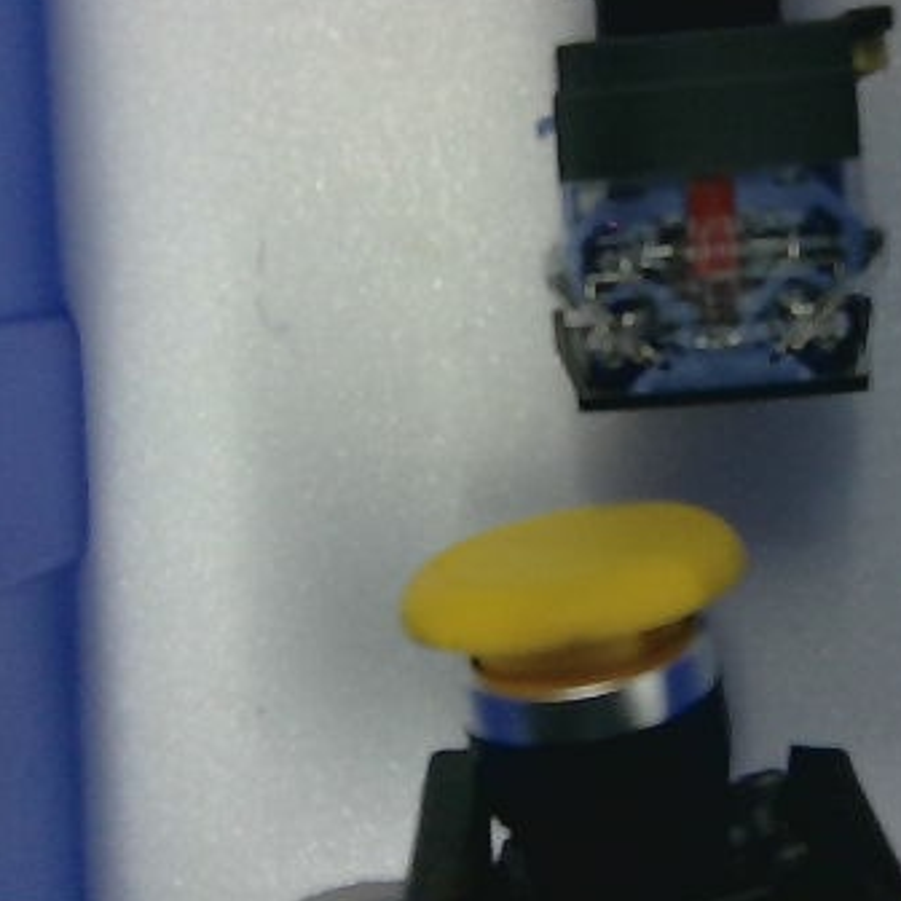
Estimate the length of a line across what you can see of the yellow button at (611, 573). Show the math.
Actual size ≈ 3.9 cm
Endpoints: (404, 608), (743, 551)
Size in pixels = √((743 - 404)² + (608 - 551)²) = 344 px
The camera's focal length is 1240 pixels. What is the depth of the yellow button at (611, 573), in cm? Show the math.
Depth = focal length · actual size / size in pixels = 1240 · 3.9 / 344 = 14.1 cm
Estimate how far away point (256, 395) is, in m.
0.172
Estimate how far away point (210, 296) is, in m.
0.170
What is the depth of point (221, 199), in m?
0.170
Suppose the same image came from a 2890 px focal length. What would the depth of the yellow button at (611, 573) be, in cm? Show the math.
Depth = focal length · actual size / size in pixels = 2890 · 3.9 / 344 = 32.8 cm
